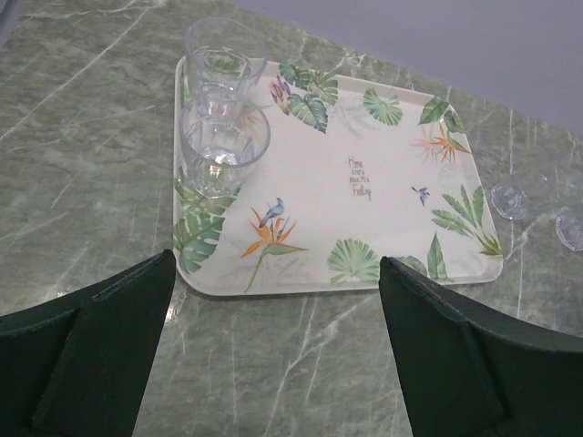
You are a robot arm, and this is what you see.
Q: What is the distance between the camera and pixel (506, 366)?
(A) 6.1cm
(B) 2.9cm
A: (A) 6.1cm
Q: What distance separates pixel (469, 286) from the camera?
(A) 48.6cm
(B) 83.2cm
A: (A) 48.6cm
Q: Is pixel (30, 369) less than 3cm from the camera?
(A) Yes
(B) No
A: (B) No
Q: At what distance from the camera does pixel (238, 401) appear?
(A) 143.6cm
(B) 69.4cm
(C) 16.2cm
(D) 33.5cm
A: (D) 33.5cm
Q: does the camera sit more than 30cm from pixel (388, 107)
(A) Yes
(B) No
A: (A) Yes
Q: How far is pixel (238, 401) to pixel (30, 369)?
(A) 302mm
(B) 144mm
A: (A) 302mm
